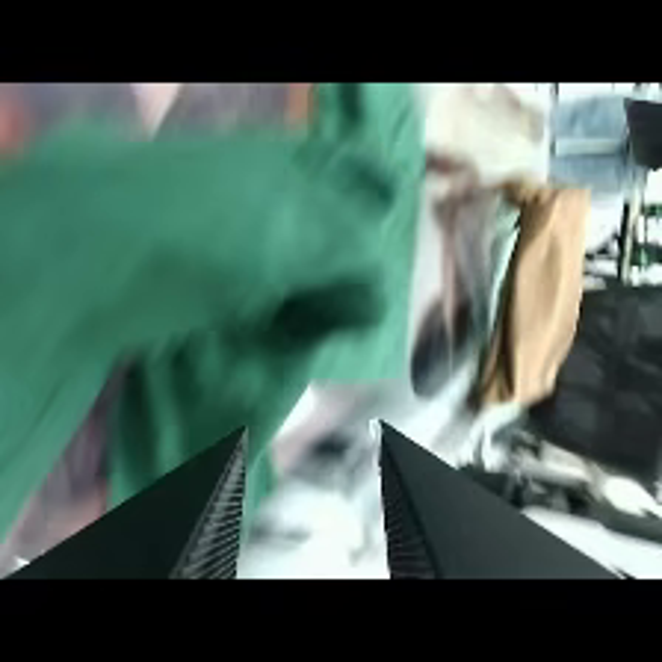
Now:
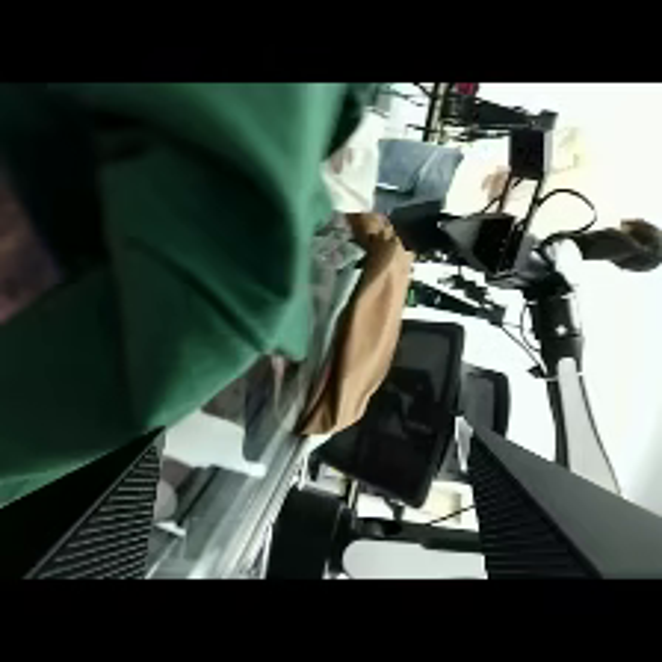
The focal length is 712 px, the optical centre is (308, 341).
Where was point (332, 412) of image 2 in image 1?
[508, 381]
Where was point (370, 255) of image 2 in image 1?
[524, 219]
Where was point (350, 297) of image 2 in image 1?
[508, 264]
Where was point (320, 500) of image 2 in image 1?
[490, 474]
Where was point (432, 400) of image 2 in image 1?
out of view
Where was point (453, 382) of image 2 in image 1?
out of view
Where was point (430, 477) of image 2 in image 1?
out of view
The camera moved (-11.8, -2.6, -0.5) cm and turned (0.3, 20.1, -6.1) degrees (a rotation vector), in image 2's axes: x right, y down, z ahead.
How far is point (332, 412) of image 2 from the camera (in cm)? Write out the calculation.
In image 1: (508, 381)
Lens distortion: small
With the camera's turn undone = (508, 381) rotated by (-0.3, -20.1, 6.1) degrees = (248, 391)
Shift in x = 248 - 332 = -84 px
Pixels from centre = 248 - 308 = -60 px
Depth = (focal length * move right - pixels from centre * move ahead) / shift = (712 * (-11.8) - (-60) * (-0.5)) / (-84) = (-8401.6 - 30) / (-84) = -8431.6 / (-84) = 100.4 cm
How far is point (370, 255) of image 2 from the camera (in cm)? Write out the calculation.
In image 1: (524, 219)
Lens distortion: small
With the camera's turn undone = (524, 219) rotated by (-0.3, -20.1, 6.1) degrees = (279, 238)
Shift in x = 279 - 370 = -91 px
Pixels from centre = 279 - 308 = -29 px
Depth = (focal length * move right - pixels from centre * move ahead) / shift = (712 * (-11.8) - (-29) * (-0.5)) / (-91) = (-8401.6 - 14.5) / (-91) = -8416.1 / (-91) = 92.5 cm
